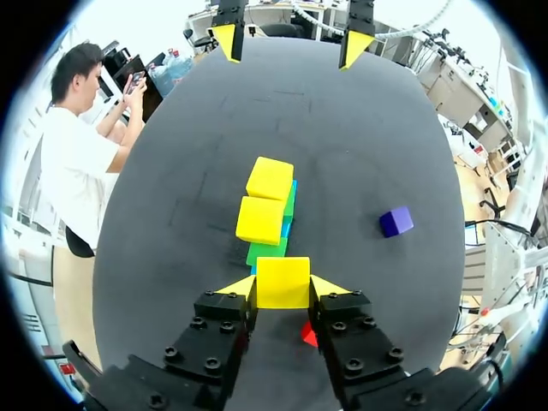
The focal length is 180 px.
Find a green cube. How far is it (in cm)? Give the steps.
Location: (258, 250)
Endpoints: (248, 255), (285, 249)
Size in pixels = sqrt((285 - 248)^2 + (255 - 249)^2) = 37 px
Actual size: about 3.2 cm
Distance from the camera = focal length * actual size / size in pixels = 180 * 3.2 / 37 = 15.6 cm
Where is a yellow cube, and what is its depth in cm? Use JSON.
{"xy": [282, 276], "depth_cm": 9.9}
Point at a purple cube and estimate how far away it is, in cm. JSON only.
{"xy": [396, 222], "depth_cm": 18.4}
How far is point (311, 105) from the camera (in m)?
0.28
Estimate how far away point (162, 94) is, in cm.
124.0
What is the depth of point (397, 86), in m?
0.32
